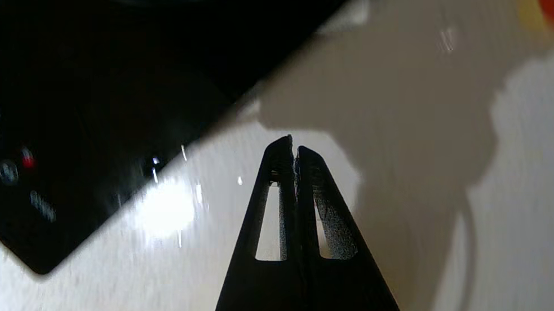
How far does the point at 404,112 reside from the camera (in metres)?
0.26

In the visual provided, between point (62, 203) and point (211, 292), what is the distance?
0.401ft

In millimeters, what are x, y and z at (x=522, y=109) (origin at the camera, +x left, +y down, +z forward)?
(-170, -32, 264)

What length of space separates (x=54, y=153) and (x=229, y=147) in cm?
11.8

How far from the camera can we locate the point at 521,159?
0.886 feet

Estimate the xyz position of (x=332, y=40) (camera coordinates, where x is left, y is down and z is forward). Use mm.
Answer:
(-36, -75, 244)

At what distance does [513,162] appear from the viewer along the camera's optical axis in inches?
10.60

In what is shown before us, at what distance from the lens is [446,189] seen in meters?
0.27

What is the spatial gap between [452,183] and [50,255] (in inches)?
11.42

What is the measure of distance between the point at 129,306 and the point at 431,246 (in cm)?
22.8

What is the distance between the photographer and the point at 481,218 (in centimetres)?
27.3

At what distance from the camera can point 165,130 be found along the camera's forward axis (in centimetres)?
24.0

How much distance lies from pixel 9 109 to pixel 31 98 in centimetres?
1.7

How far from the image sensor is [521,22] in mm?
253

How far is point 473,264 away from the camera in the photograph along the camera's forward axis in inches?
10.92

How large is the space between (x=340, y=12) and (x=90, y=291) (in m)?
0.26

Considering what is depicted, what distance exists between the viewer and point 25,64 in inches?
8.91

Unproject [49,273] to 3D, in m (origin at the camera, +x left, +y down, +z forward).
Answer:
(0.167, 0.087, 0.254)
